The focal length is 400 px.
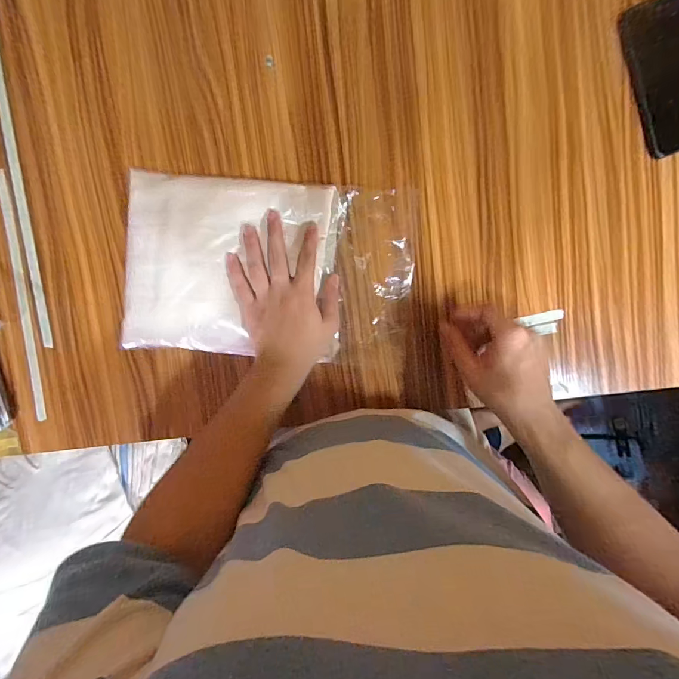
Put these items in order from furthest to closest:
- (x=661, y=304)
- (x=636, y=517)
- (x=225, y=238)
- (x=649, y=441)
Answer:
(x=649, y=441)
(x=661, y=304)
(x=225, y=238)
(x=636, y=517)

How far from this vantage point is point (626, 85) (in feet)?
1.65

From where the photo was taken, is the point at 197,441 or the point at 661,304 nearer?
the point at 197,441

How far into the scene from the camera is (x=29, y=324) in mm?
486

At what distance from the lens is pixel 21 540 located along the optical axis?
66.3 cm

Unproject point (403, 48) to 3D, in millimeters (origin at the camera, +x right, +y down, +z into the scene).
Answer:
(72, -338, 492)

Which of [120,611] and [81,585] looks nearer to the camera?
[120,611]

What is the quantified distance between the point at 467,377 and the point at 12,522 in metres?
0.82

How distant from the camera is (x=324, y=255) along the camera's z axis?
1.639ft

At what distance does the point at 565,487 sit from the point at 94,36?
0.71 meters

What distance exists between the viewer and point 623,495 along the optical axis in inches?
14.64

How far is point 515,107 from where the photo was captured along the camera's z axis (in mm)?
500

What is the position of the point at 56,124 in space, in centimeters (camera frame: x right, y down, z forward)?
(-34.4, -25.9, 47.2)

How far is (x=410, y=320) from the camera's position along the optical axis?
0.52 meters

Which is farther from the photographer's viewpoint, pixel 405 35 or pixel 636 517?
pixel 405 35

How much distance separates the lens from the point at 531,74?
0.50 m

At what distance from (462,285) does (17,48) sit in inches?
23.82

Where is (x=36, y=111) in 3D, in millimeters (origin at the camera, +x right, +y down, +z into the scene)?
(-367, -274, 470)

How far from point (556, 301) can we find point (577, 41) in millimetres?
296

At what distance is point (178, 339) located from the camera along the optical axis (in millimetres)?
479

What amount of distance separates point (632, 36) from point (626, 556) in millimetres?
553

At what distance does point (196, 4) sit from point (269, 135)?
0.552 ft

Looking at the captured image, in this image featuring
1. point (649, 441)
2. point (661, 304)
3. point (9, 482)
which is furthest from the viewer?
point (649, 441)
